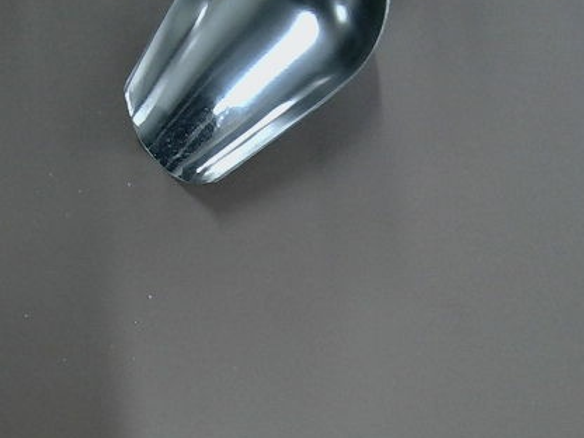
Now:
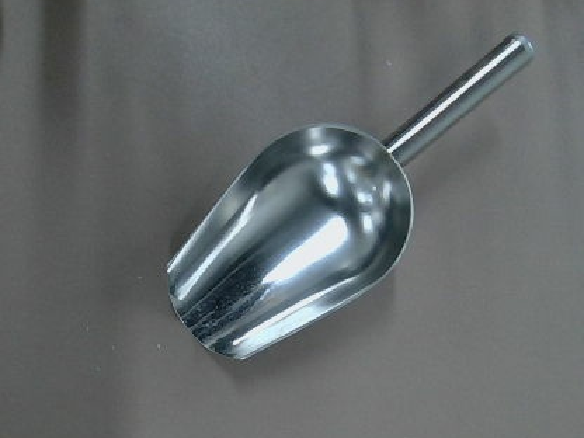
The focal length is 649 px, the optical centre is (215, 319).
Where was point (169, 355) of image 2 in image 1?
[140, 193]
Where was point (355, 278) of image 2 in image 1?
[331, 77]
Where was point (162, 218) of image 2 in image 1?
[115, 43]
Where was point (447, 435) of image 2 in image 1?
[447, 247]
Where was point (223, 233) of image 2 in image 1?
[180, 48]
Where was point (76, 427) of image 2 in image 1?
[51, 280]
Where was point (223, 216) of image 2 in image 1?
[178, 28]
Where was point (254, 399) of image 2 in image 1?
[236, 230]
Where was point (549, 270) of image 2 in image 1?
[549, 53]
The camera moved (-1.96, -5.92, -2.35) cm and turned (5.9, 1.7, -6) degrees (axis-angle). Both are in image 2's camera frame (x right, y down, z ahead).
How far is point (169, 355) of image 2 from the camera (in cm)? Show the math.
In image 1: (140, 193)
Lens distortion: small
Without the rotation = (140, 193) rotated by (-5.9, -1.7, 6) degrees = (132, 253)
Parallax in y = 253 - 355 = -102 px
Pixels from centre = 253 - 319 = -66 px
Depth = (focal length * move down - pixels from centre * move ahead) / parallax = (649 * (-5.92) - (-66) * (-2.35)) / (-102) = (-3842.08 - 155.1) / (-102) = -3997.18 / (-102) = 39.2 cm
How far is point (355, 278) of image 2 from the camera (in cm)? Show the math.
In image 1: (331, 77)
Lens distortion: small
Without the rotation = (331, 77) rotated by (-5.9, -1.7, 6) degrees = (328, 163)
Parallax in y = 163 - 278 = -115 px
Pixels from centre = 163 - 319 = -156 px
Depth = (focal length * move down - pixels from centre * move ahead) / parallax = (649 * (-5.92) - (-156) * (-2.35)) / (-115) = (-3842.08 - 366.6) / (-115) = -4208.68 / (-115) = 36.6 cm
